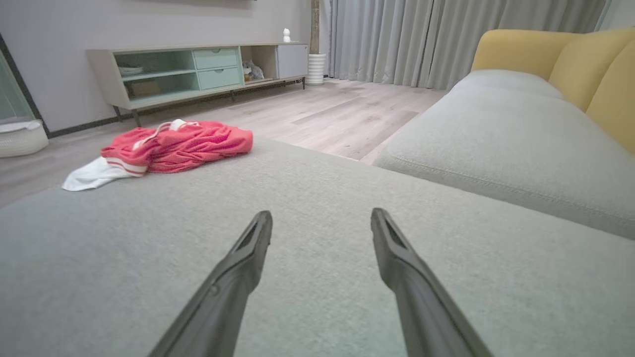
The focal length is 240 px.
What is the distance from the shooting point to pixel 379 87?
3.255 meters

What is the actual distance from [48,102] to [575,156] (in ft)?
8.602

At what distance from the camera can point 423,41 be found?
3.057 meters

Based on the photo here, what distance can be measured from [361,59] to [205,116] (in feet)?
8.543

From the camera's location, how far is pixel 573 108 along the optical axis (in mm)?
899

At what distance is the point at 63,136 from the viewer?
1653mm

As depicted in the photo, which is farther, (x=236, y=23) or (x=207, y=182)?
(x=236, y=23)

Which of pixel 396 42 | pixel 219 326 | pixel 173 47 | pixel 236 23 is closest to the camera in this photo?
pixel 219 326

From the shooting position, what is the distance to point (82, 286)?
204 millimetres

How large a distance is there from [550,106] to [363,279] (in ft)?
3.692

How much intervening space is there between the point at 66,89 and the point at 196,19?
1.168 m

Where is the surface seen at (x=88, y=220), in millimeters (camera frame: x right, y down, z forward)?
(-267, 26, 275)

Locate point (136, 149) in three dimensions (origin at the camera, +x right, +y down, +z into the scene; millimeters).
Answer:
(-271, -73, 360)

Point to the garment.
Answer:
(173,144)

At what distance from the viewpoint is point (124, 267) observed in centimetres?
21.8

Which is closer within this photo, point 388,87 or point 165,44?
point 165,44

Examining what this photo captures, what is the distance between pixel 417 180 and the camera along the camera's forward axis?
1.204 feet

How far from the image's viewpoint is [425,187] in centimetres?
33.8
